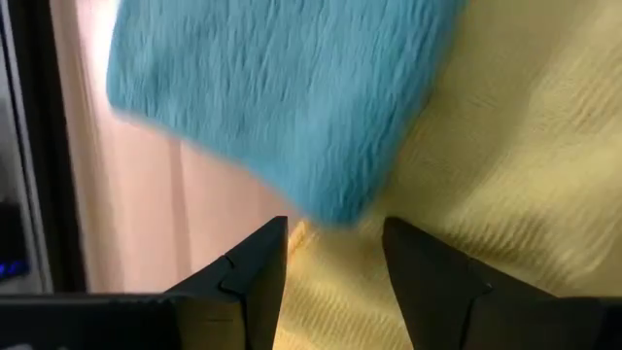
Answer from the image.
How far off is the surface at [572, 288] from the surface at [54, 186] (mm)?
252mm

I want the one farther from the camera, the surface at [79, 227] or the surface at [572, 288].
the surface at [79, 227]

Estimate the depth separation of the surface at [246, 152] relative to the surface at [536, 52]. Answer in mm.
39mm

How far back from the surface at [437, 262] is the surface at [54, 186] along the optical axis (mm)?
116mm

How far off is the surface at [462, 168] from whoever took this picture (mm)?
95mm

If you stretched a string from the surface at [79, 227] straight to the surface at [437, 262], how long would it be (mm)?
214mm

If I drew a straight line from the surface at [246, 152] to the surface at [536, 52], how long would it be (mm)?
97mm

